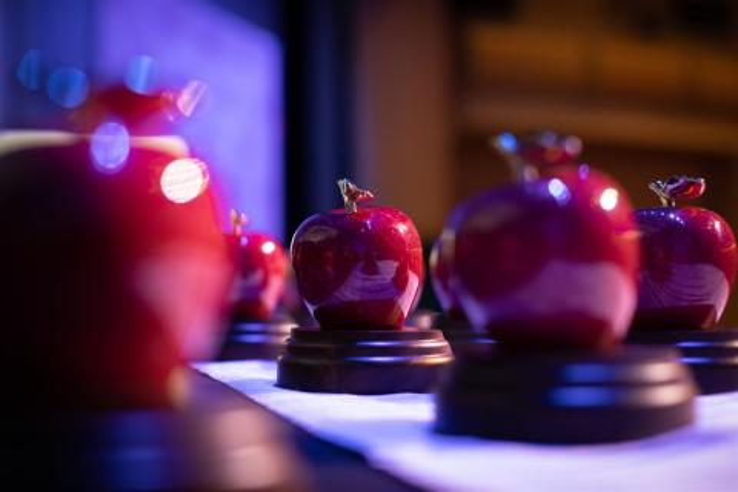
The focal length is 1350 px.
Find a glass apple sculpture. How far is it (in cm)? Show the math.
Pixel: (548, 252)
Edges: (534, 137), (563, 346)
Apparent span = √((563 - 534)² + (346 - 137)²) = 211 px
Physical span ≈ 9.4 cm
Depth = focal length · physical span / apparent span = 1350 · 9.4 / 211 = 60.1 cm
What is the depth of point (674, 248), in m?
0.728
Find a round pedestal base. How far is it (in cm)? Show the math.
Pixel: (565, 395)
Edges: (438, 398), (694, 392)
Apparent span = √((694 - 438)² + (398 - 392)²) = 256 px
Physical span ≈ 10.9 cm
Depth = focal length · physical span / apparent span = 1350 · 10.9 / 256 = 57.5 cm
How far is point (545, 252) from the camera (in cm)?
59.0
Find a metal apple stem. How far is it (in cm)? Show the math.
Pixel: (677, 188)
Edges: (652, 191), (704, 186)
Apparent span = √((704 - 652)² + (191 - 186)²) = 52 px
Physical span ≈ 3.0 cm
Depth = focal length · physical span / apparent span = 1350 · 3.0 / 52 = 77.9 cm
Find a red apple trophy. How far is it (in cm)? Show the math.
Pixel: (554, 311)
Edges: (523, 139), (578, 440)
Apparent span = √((578 - 523)² + (440 - 139)²) = 306 px
Physical span ≈ 13.5 cm
Depth = focal length · physical span / apparent span = 1350 · 13.5 / 306 = 59.6 cm
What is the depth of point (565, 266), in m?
0.590
